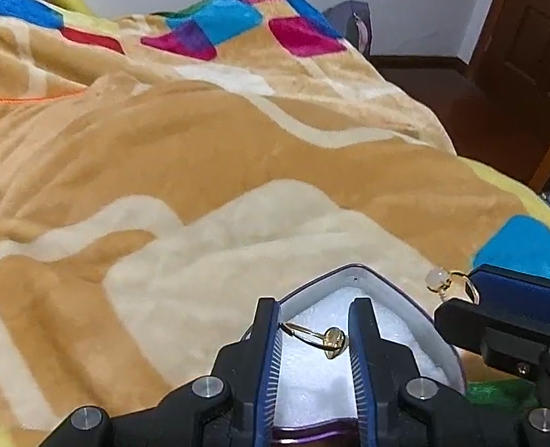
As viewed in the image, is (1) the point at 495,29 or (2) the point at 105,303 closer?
(2) the point at 105,303

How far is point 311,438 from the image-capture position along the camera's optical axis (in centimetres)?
14.0

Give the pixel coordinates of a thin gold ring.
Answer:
(316,337)

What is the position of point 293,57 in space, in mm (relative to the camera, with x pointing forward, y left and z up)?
(607, -26, 265)

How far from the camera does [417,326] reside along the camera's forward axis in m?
0.18

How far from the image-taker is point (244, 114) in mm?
303

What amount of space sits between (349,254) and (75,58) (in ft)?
1.31

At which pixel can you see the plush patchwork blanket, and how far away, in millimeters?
(120, 181), 244 millimeters

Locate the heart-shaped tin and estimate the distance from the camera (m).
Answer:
(419, 318), 0.179 m

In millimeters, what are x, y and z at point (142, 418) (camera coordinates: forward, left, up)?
(74, 28, -41)

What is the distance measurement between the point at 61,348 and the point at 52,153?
148mm

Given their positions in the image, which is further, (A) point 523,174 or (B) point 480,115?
(B) point 480,115

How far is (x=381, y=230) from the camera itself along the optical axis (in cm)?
25.9

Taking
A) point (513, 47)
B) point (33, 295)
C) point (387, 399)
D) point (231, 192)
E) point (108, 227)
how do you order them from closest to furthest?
1. point (387, 399)
2. point (33, 295)
3. point (108, 227)
4. point (231, 192)
5. point (513, 47)

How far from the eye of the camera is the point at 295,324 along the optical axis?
0.18m

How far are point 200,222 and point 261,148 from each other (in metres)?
0.07

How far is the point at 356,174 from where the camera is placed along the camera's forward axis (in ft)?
0.96

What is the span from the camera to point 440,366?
0.542ft

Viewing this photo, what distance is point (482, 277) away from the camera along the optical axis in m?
0.14

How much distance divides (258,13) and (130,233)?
21.24 inches
